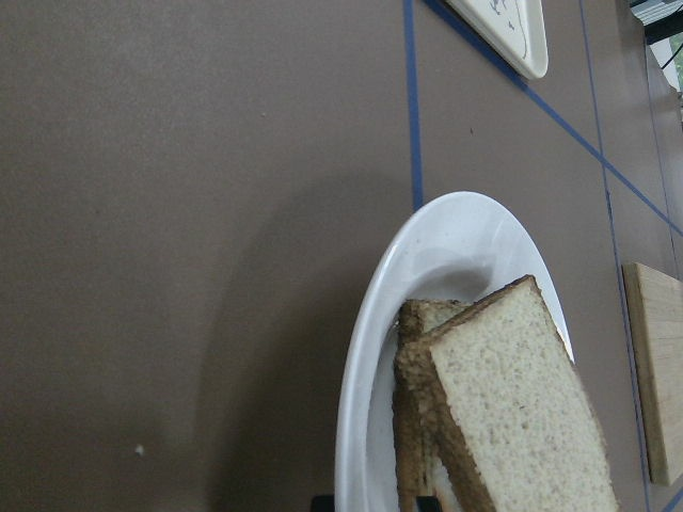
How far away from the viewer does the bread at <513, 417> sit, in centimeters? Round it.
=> 18 centimeters
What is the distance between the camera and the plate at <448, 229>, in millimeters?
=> 198 millimeters
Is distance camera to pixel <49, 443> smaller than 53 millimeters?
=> nope
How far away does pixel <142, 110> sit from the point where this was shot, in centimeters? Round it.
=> 16 centimeters
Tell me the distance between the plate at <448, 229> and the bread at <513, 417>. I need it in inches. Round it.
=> 3 inches
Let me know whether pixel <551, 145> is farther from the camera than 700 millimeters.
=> nope
